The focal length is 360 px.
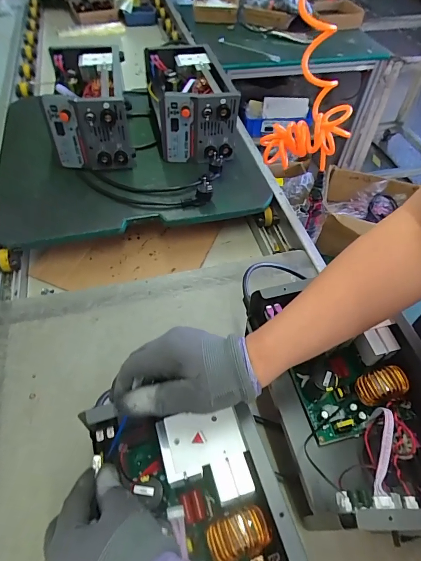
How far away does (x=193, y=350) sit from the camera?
32.1cm

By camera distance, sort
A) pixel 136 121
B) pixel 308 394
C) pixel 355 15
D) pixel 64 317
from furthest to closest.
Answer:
pixel 355 15
pixel 136 121
pixel 64 317
pixel 308 394

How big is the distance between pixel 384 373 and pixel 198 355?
23.7 centimetres

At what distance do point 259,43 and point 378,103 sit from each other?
2.089 ft

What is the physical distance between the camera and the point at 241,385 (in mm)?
312

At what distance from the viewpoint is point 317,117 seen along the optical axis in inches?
24.36

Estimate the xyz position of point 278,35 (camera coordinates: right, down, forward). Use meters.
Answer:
(0.269, -0.967, 1.408)

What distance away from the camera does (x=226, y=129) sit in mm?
810

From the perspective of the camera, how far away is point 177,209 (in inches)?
29.49

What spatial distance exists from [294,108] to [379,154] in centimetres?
112.0

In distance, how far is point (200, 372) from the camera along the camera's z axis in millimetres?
308

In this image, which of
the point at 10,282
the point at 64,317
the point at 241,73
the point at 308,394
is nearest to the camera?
the point at 308,394

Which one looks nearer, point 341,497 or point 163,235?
point 341,497

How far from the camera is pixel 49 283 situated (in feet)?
2.40

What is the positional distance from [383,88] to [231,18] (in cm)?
71.2

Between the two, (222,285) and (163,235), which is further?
(163,235)

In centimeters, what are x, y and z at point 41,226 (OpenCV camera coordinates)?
(-33.6, -10.7, 70.9)

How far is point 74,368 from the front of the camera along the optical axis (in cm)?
53.9

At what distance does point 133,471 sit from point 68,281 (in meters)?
0.46

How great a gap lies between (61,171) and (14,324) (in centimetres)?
39.0

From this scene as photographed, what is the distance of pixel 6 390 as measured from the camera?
20.78 inches

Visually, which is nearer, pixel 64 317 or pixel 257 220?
pixel 64 317

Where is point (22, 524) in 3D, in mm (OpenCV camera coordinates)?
(-223, 290, 423)
